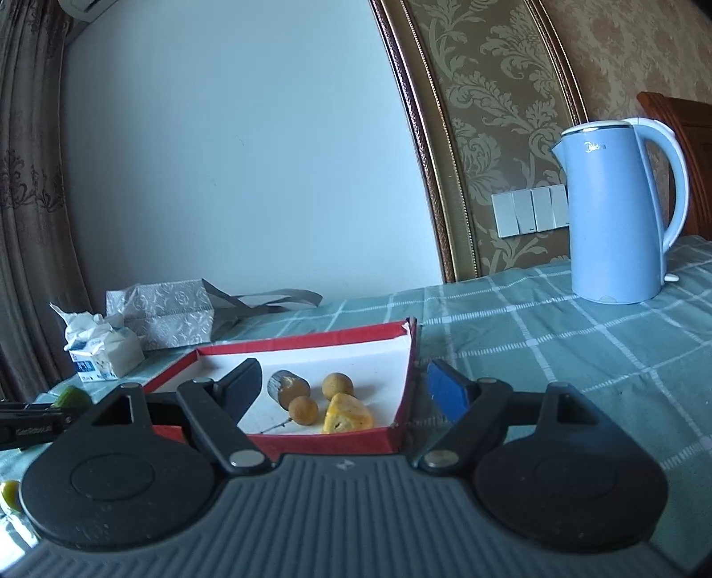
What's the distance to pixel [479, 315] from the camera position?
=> Roughly 0.417 m.
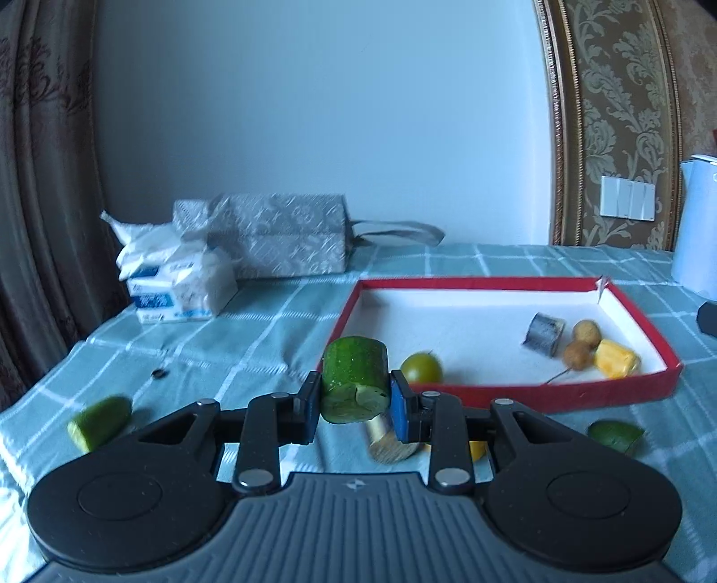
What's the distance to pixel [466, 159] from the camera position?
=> Roughly 0.674 m.
